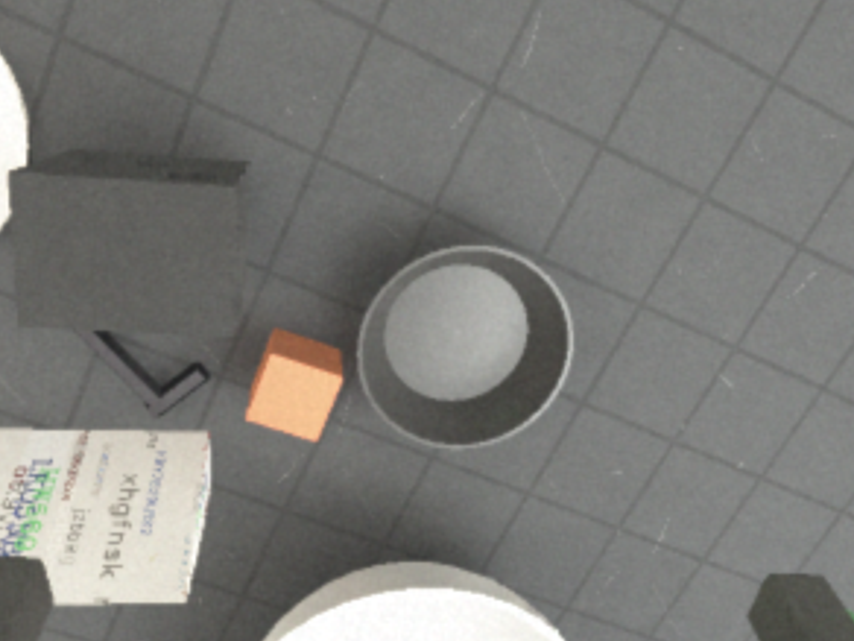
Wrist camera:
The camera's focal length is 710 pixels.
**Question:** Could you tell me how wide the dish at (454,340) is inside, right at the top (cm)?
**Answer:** 7.7 cm.

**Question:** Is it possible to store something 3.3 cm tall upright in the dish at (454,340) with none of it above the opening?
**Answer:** No.

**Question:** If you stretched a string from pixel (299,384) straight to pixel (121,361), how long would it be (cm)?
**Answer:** 6.9 cm.

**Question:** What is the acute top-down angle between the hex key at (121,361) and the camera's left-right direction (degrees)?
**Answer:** 54°.

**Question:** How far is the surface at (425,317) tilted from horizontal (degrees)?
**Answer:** 0°.

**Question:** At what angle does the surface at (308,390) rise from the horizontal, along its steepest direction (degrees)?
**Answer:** 0°.

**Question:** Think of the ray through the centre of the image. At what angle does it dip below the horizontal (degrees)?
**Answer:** 68°.

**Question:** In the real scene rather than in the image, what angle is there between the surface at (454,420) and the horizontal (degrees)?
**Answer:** 60°.

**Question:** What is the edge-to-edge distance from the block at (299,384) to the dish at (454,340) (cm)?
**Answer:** 0.6 cm.

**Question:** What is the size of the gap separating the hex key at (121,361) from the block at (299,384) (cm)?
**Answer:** 1.6 cm.

